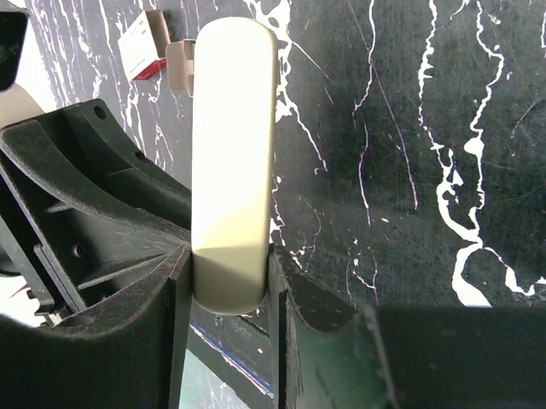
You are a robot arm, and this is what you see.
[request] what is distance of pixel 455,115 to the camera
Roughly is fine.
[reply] Around 15 cm.
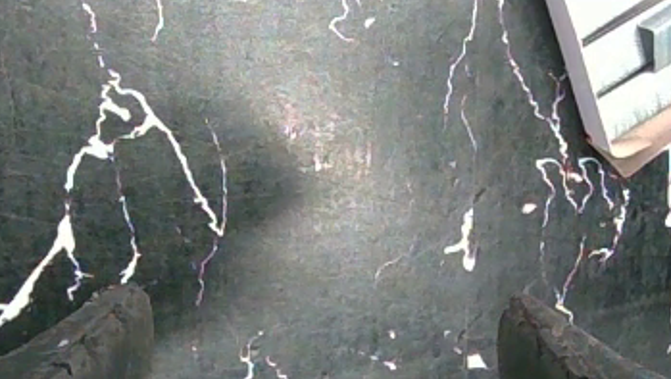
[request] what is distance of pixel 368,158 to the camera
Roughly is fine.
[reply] Around 19 cm.
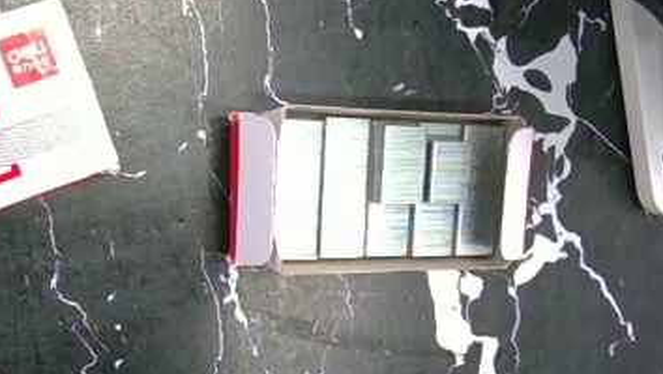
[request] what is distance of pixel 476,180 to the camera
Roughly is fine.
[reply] Around 22 cm.
